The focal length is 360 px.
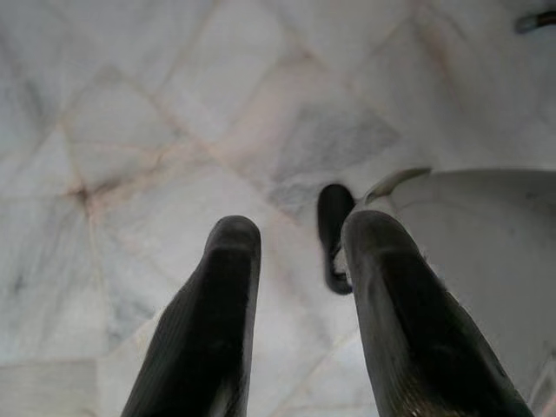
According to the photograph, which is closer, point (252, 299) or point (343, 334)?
point (252, 299)

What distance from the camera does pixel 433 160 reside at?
2.026 ft

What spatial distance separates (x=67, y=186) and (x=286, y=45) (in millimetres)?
476

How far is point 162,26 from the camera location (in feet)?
2.081

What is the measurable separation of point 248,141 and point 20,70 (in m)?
0.441

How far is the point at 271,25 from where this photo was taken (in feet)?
2.048

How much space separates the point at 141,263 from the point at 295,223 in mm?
293

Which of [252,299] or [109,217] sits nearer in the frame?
[252,299]

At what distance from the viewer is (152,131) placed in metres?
0.642

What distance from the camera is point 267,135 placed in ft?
2.059

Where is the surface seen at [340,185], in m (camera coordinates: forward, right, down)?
(0.532, 0.089, -0.029)

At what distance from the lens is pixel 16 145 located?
655mm

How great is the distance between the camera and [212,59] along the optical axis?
0.630 metres

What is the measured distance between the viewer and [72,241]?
659 millimetres

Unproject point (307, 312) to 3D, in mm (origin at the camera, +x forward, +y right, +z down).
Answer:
(638, 48, 194)

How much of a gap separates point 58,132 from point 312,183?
0.475 meters

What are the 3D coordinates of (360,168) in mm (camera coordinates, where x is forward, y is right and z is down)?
(622, 140, -63)

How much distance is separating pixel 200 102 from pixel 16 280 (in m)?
0.488

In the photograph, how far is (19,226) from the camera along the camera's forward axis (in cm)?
66.4

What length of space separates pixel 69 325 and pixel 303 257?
0.466m

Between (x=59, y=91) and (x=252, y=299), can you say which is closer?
(x=252, y=299)
